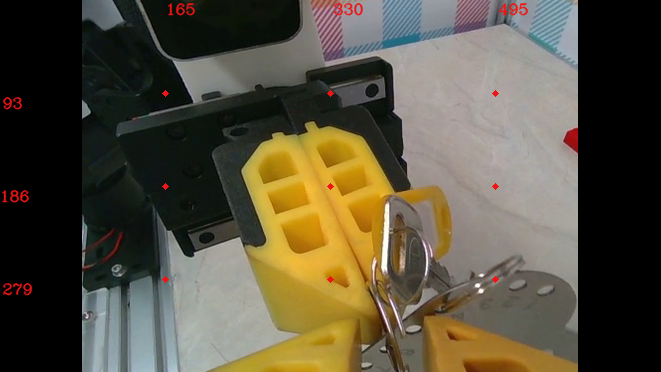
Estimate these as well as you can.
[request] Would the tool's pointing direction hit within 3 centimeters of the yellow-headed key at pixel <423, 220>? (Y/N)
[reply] Y
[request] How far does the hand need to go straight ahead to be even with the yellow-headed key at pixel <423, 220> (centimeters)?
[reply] 2.7 centimeters
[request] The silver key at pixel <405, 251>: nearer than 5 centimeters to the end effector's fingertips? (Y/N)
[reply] Y
